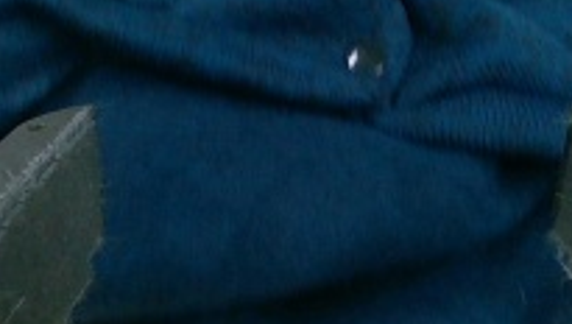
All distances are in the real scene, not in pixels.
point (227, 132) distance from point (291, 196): 0.023 meters
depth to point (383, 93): 0.168 meters
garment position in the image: (272, 135)
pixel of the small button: (369, 62)
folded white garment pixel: Folded white garment not visible
